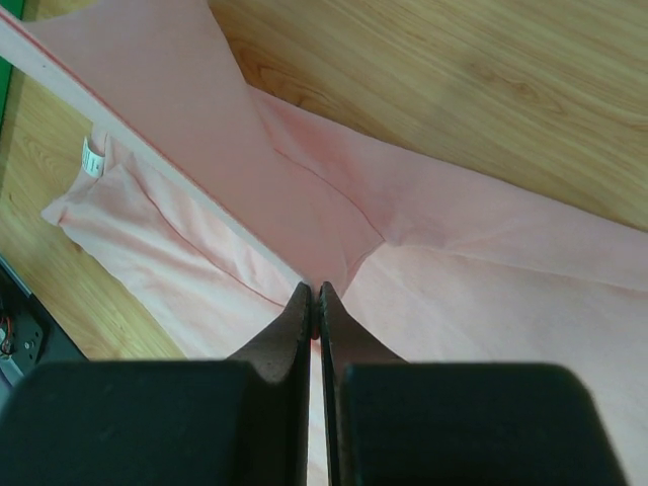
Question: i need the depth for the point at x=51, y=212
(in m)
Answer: 0.364 m

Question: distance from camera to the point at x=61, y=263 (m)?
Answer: 0.435 m

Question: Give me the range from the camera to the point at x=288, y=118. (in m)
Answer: 0.261 m

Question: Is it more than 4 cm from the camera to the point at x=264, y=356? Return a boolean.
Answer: True

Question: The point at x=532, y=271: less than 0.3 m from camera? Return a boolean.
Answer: True

